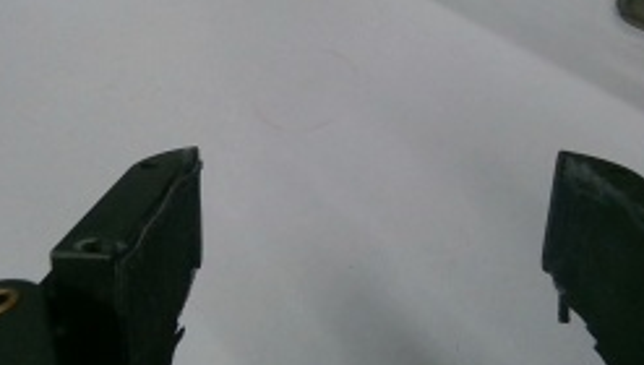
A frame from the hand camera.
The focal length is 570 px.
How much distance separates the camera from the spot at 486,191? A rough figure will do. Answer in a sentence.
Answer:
In this image, the depth of the spot at 486,191 is roughly 17 cm.
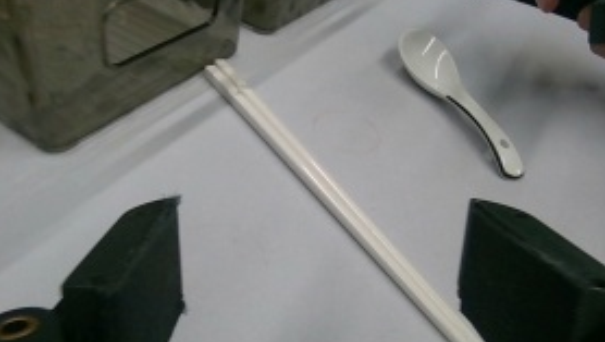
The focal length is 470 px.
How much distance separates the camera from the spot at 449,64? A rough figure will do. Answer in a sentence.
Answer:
In this image, the depth of the spot at 449,64 is roughly 34 cm.
